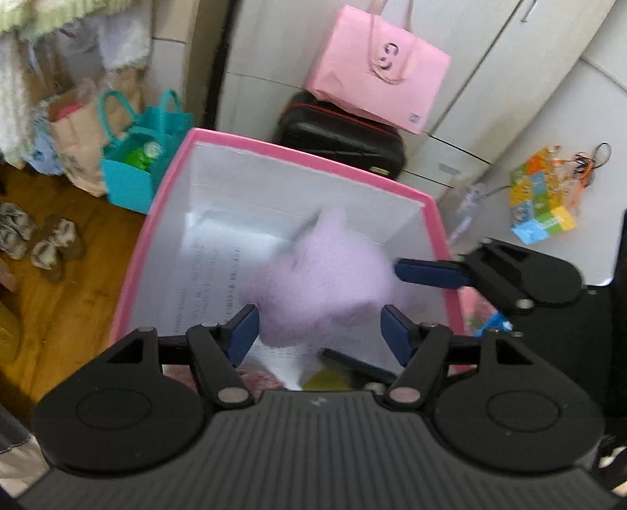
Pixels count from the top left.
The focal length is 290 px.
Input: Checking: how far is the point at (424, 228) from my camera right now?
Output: about 0.24 m
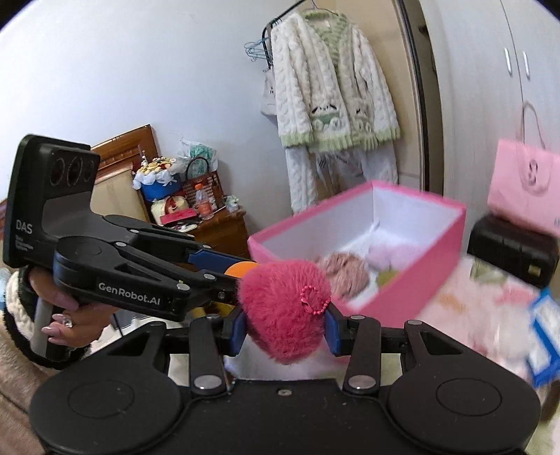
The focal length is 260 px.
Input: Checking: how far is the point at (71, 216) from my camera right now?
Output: about 0.13 m
